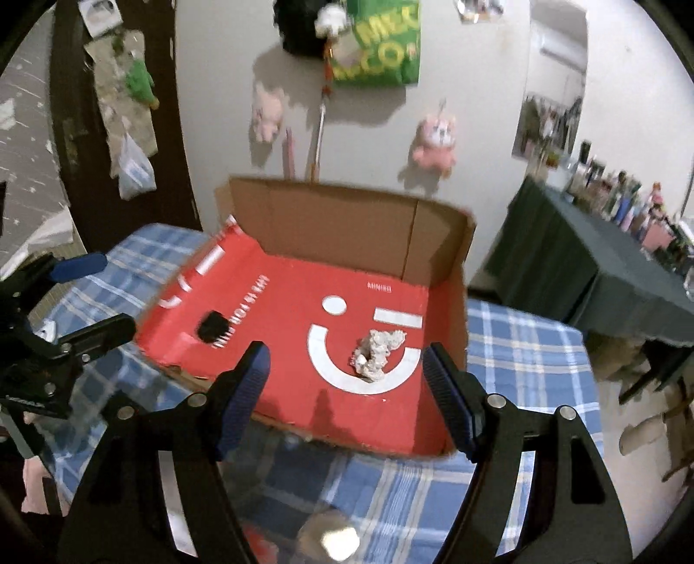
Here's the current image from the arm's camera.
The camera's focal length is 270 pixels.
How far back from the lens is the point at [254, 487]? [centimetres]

About 18.2 centimetres

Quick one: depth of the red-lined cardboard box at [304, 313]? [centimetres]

About 34.9 centimetres

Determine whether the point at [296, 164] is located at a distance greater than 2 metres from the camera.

No

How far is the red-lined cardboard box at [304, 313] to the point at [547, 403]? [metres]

About 0.350 metres

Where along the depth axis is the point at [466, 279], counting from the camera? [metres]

About 1.351 metres

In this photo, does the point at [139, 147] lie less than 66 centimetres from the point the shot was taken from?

No

